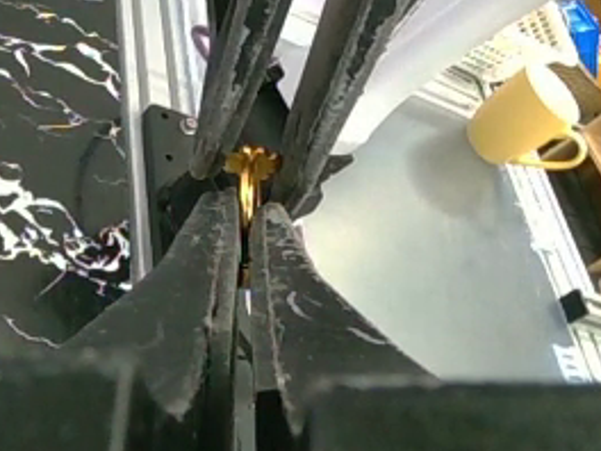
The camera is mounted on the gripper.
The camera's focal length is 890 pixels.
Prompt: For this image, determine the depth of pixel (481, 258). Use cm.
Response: 89.2

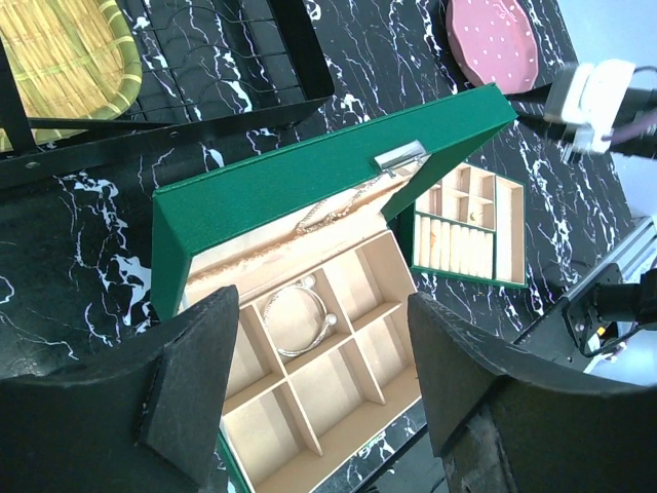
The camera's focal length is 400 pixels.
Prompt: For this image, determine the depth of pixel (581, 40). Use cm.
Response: 78.0

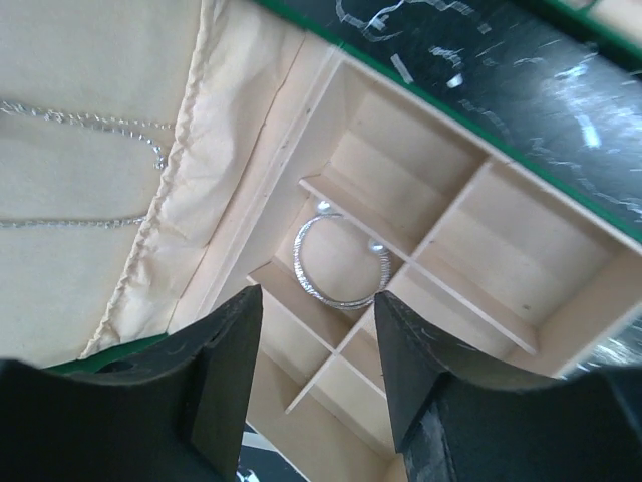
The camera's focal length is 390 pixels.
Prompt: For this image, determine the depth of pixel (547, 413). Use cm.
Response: 4.2

